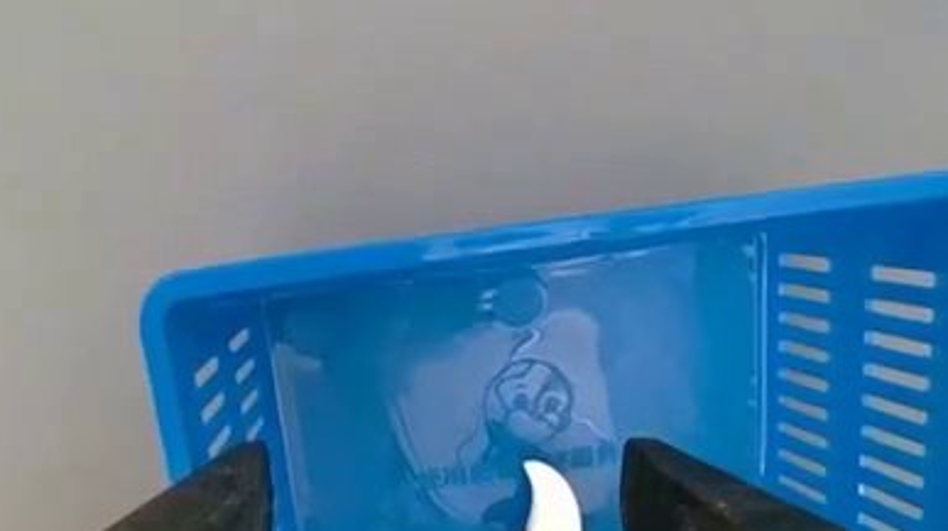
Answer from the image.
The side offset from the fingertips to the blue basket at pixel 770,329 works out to 8.9 centimetres right.
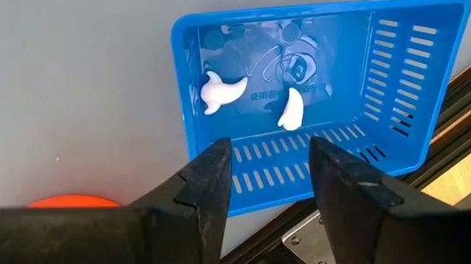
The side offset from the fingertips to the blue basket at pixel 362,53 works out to 7.7 centimetres right.
